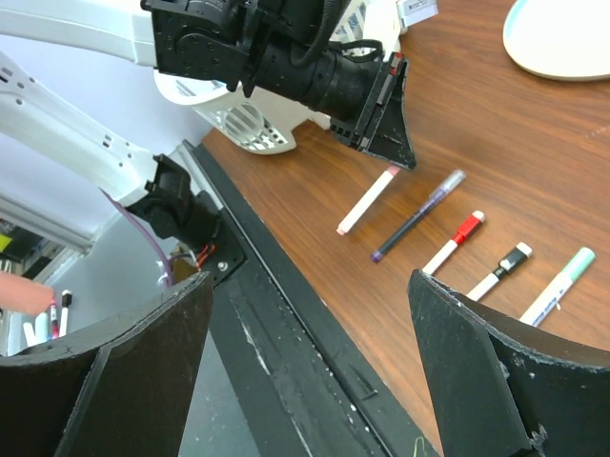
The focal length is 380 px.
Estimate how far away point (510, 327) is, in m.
0.09
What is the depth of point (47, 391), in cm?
5.8
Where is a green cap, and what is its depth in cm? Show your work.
Pixel: (581, 261)
Edge pixels: (568, 275), (590, 250)
Size in pixels = √((590 − 568)² + (275 − 250)²) = 33 px
Physical size ≈ 2.9 cm
Distance = focal length × physical size ÷ size in pixels = 380 × 2.9 ÷ 33 = 33.4 cm
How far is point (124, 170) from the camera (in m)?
0.44
